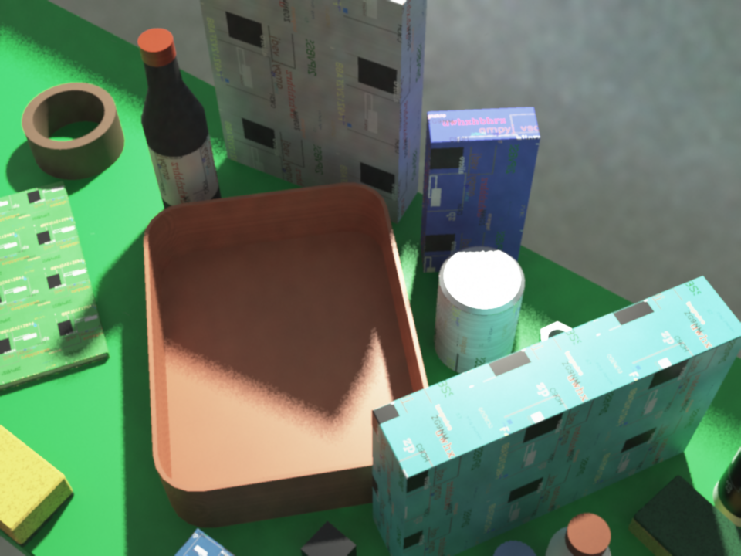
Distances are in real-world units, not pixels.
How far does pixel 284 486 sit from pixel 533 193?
24.17 inches

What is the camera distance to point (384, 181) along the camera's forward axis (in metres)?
1.009

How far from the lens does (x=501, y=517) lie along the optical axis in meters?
0.821

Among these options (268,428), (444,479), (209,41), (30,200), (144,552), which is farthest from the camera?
(30,200)

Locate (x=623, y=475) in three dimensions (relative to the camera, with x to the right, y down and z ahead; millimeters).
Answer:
(218, 170, 875)

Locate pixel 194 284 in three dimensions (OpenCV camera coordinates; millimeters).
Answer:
(-175, 7, 1005)

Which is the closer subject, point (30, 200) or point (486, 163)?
point (486, 163)

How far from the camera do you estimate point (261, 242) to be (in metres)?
1.034

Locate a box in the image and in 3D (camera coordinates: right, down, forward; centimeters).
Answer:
(548, 422), at (12.4, 10.1, 70.8)

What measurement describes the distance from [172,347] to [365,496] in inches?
9.51

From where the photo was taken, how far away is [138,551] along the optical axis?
2.784 ft

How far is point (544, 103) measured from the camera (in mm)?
1168

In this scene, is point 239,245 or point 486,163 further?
point 239,245

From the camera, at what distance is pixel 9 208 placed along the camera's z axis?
1055 millimetres

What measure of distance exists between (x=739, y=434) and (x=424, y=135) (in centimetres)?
60.2

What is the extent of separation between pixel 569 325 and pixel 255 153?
374 millimetres

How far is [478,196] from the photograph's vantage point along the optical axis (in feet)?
3.032

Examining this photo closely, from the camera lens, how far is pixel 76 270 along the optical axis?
1007mm
